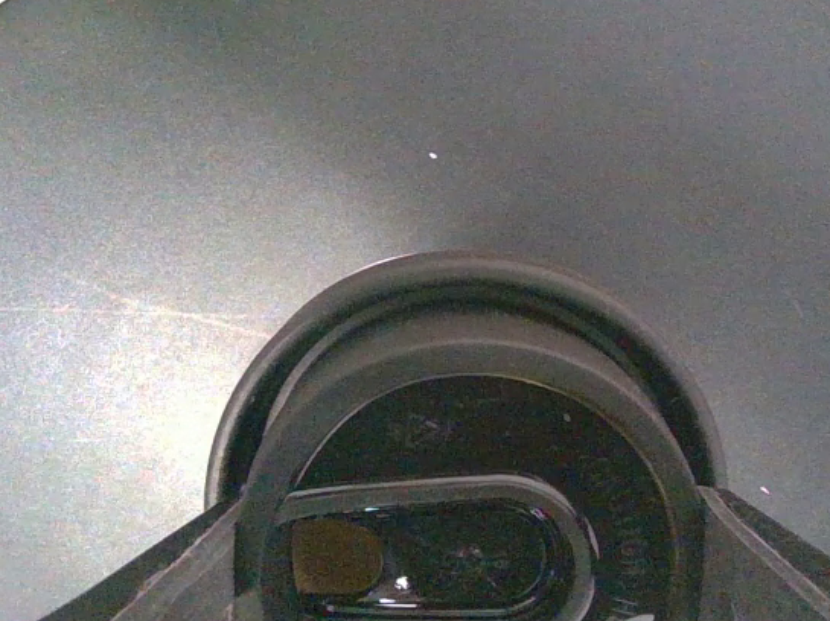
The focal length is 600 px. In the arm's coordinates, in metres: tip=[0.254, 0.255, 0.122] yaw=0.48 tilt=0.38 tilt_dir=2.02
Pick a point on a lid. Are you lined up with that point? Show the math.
Lid: pixel (469, 449)
Going straight down, the gripper lands at: (480, 521)
Offset right in the picture ~ -0.001 m
Offset up in the picture ~ 0.013 m
Picture right, in the arm's axes = (cos(yaw), sin(yaw)) = (cos(0.48), sin(0.48)) = (0.887, 0.462)
Picture up, in the arm's axes = (-sin(yaw), cos(yaw)) = (-0.462, 0.887)
Move = offset right * picture right + offset up * picture up = -0.001 * (0.887, 0.462) + 0.013 * (-0.462, 0.887) = (-0.007, 0.011) m
New position = tip + move = (0.254, 0.255) + (-0.007, 0.011) = (0.247, 0.266) m
Distance to move = sqrt((-0.007)**2 + 0.011**2) = 0.013 m
Lined up (within 0.02 m)? 0.013 < 0.02, so yes
